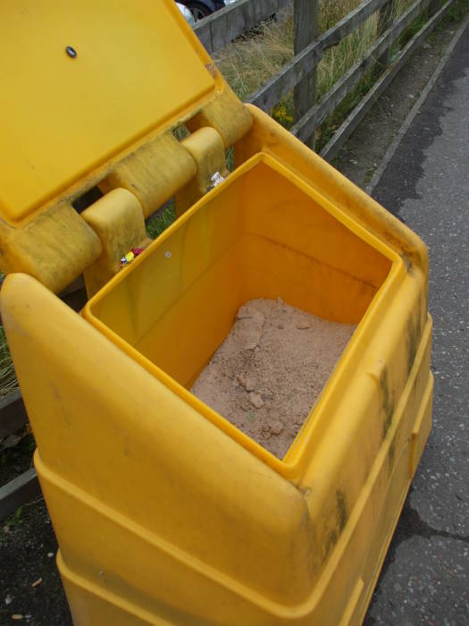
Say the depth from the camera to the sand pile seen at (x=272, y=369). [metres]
about 2.57 m
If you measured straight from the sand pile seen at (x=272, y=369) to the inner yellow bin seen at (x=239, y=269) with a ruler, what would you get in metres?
about 0.30 m
